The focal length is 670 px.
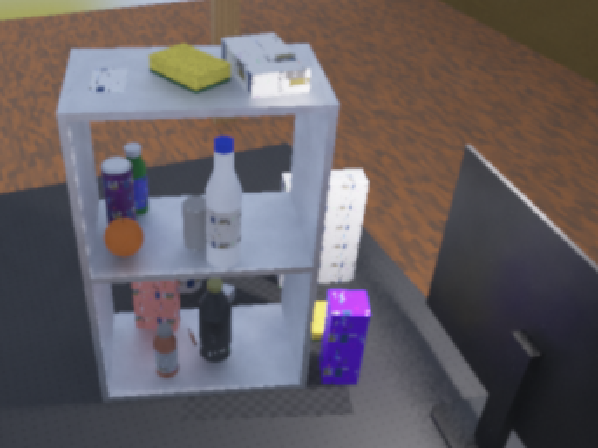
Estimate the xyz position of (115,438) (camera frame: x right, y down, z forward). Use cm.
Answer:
(-34.3, 40.2, 121.6)

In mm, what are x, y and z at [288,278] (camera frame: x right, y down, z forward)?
(-24, 115, 1419)

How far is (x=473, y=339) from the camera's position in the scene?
129.8cm

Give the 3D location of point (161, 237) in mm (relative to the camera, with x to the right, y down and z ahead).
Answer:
(-252, 26, 1204)

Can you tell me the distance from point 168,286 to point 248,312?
0.733ft

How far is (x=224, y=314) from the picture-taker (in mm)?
1303

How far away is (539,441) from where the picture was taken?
1.140 metres

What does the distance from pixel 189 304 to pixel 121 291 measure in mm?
167

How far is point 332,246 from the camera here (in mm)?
1562

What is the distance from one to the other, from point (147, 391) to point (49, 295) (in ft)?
1.291

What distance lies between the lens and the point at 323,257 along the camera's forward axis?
1.576 metres

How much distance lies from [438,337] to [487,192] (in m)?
0.435

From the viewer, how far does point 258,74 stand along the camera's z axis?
3.204 ft

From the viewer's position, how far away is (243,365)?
1374 mm

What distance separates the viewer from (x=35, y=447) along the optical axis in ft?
3.885

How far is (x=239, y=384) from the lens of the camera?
4.368 feet
